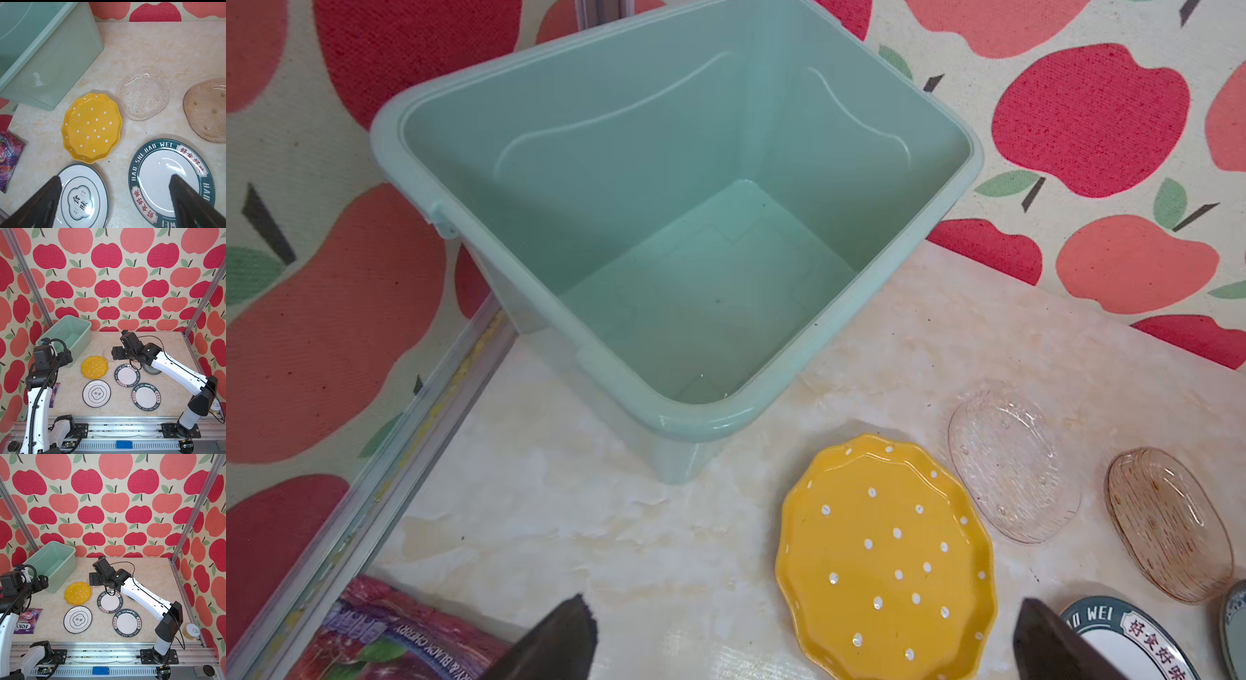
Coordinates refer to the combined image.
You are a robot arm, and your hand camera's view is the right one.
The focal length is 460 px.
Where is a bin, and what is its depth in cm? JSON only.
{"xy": [610, 148], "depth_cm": 37.4}
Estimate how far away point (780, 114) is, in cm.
49.2
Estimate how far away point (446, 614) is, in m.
0.30
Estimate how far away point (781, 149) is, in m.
0.52
